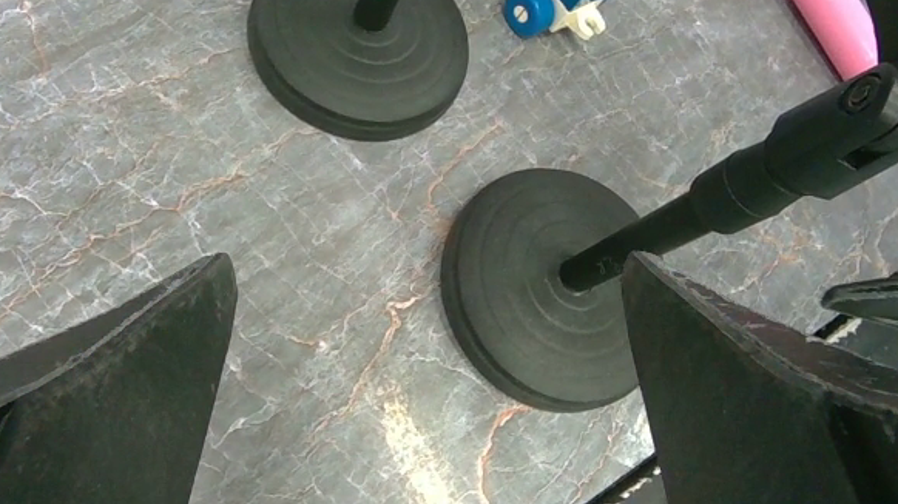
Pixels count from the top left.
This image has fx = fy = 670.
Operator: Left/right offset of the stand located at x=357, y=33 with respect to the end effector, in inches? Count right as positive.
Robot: -1.4
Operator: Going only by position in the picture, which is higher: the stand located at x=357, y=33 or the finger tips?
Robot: the stand located at x=357, y=33
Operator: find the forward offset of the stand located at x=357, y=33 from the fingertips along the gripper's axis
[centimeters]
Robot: 17.5
